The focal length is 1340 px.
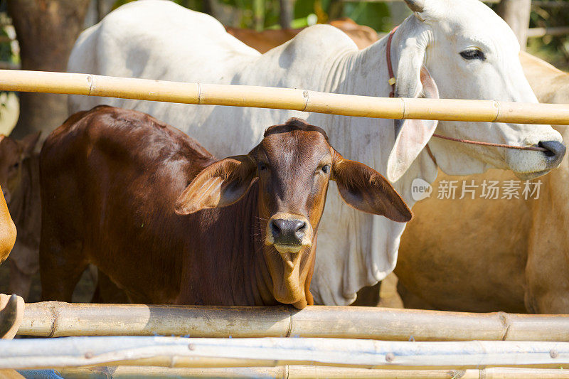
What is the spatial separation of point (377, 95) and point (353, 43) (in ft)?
3.30

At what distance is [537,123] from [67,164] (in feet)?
8.35

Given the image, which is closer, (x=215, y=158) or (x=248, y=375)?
(x=248, y=375)

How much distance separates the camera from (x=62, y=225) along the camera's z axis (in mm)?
6687

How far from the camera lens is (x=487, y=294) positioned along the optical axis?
25.5 ft

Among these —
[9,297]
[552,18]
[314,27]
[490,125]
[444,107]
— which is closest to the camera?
[9,297]

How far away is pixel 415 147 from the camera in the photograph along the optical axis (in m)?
6.01

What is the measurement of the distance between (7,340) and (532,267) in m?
3.87

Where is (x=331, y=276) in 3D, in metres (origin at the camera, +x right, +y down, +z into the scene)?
(0.23, 0.43, 6.51)

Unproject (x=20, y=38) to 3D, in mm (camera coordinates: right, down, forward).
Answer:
(-2019, -1161, 10258)

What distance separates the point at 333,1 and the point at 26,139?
30.1 ft

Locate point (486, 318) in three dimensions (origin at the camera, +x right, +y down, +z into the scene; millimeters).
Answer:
(745, 476, 4945)

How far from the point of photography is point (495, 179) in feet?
24.4

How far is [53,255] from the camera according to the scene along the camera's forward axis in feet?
22.2

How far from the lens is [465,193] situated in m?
7.68

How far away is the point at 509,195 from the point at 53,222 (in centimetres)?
247

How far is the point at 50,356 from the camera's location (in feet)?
11.8

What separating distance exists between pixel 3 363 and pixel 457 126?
308 centimetres

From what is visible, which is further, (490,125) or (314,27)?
(314,27)

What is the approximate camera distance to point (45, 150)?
6797 mm

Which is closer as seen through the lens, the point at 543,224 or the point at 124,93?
the point at 124,93

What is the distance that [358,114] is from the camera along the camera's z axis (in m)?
4.92

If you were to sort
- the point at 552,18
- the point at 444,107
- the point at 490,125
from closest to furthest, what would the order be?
the point at 444,107, the point at 490,125, the point at 552,18
